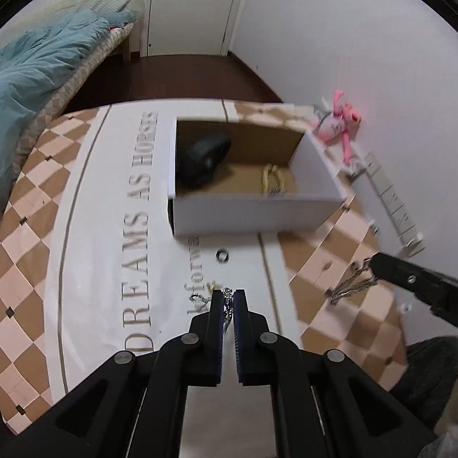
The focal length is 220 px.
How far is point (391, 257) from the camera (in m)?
0.121
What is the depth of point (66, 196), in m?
0.221
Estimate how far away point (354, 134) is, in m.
0.733
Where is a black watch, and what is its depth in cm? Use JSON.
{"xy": [203, 156], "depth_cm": 22.3}
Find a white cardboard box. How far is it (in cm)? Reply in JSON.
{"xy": [253, 213], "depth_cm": 20.3}
